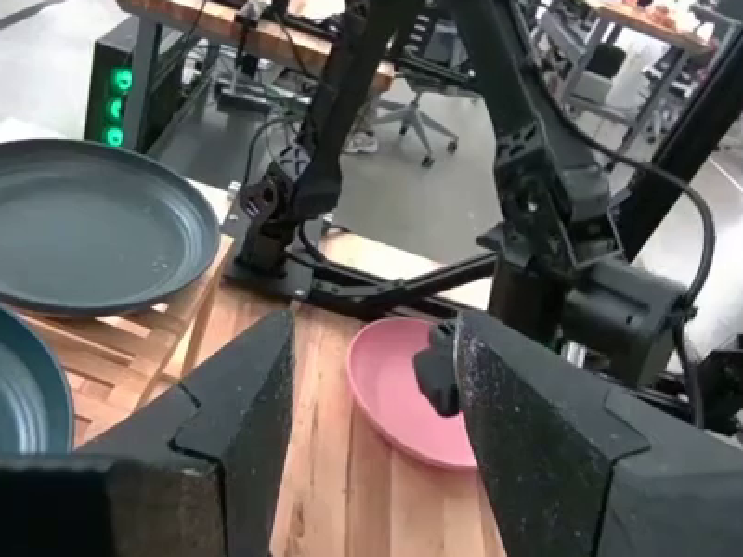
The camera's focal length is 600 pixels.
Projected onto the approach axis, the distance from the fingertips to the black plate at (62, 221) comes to 0.31 meters.
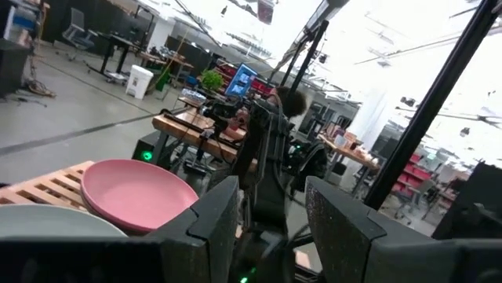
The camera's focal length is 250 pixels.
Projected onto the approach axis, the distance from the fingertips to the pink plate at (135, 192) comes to 0.30 meters.
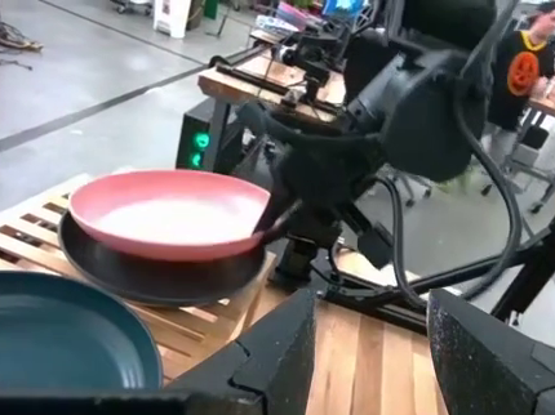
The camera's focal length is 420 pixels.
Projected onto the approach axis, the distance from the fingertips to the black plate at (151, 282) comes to 0.23 meters.
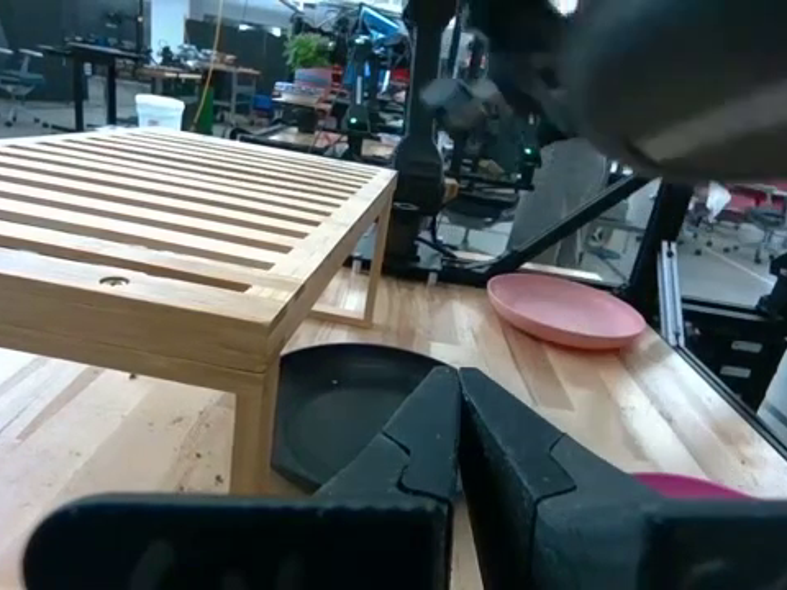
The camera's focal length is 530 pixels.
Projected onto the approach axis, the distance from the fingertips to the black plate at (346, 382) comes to 0.31 meters.
